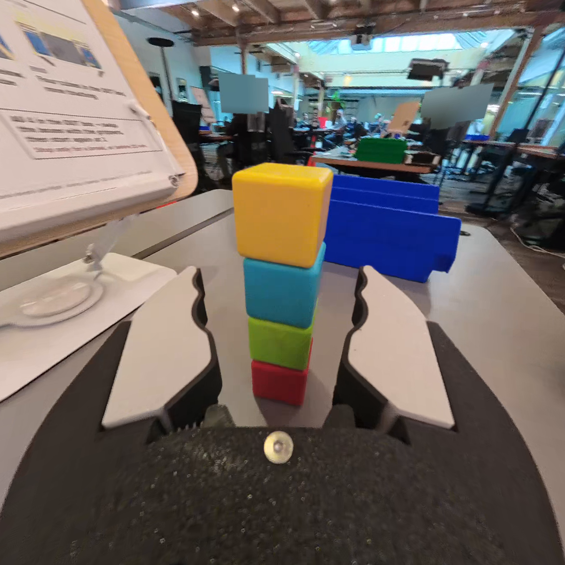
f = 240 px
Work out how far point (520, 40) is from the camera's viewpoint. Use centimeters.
About 494.4 cm.

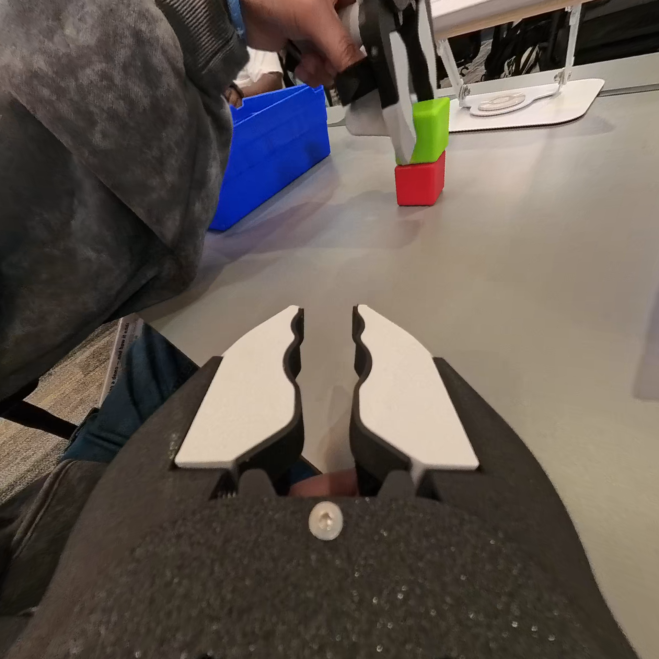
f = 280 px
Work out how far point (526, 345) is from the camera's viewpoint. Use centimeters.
About 16.6 cm.

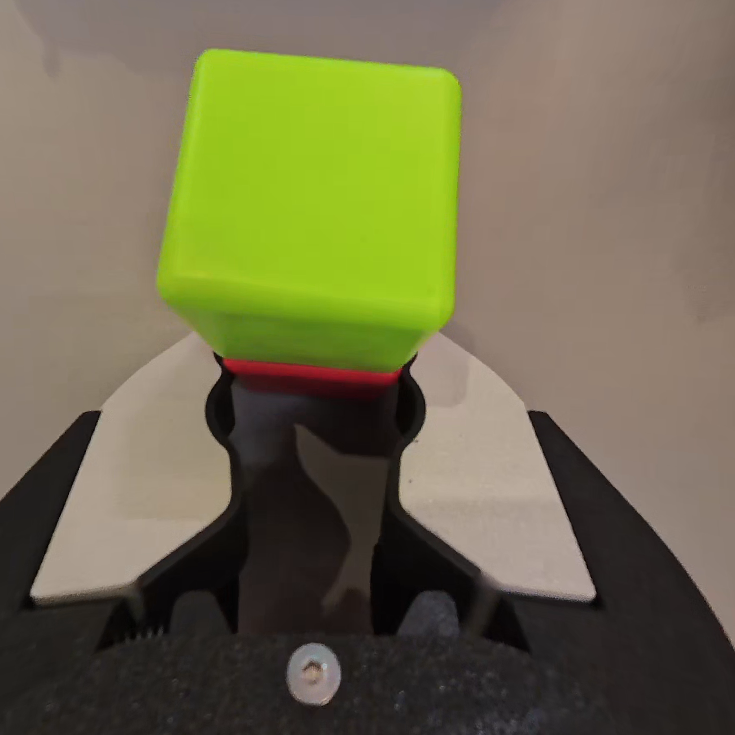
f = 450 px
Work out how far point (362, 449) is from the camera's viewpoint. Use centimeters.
About 14.0 cm.

